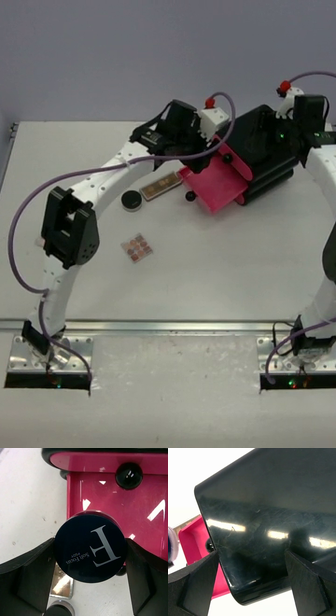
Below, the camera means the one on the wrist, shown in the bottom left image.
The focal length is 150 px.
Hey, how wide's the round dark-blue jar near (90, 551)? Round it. ~0.06 m
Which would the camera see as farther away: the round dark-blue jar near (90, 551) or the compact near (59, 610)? the compact
